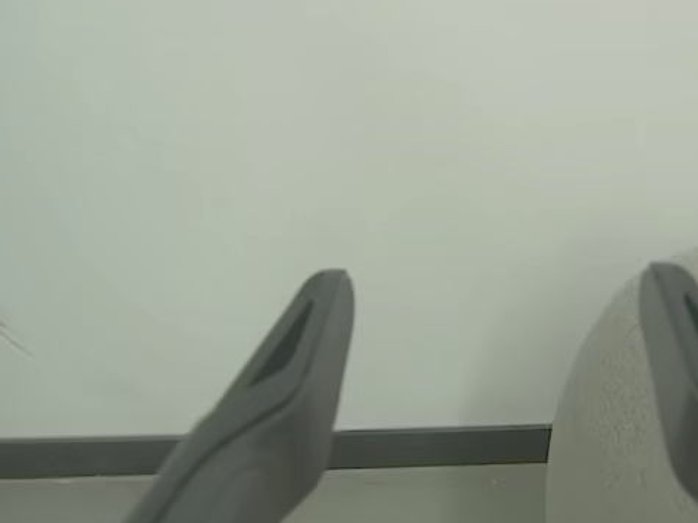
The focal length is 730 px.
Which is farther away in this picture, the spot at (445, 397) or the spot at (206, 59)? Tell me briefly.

the spot at (445, 397)

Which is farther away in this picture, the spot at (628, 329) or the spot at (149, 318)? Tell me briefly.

the spot at (149, 318)

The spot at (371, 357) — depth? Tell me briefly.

The camera is 701 millimeters from the spot at (371, 357).

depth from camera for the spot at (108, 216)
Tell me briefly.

667 millimeters.

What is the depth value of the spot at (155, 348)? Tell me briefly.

724 millimeters, roughly.

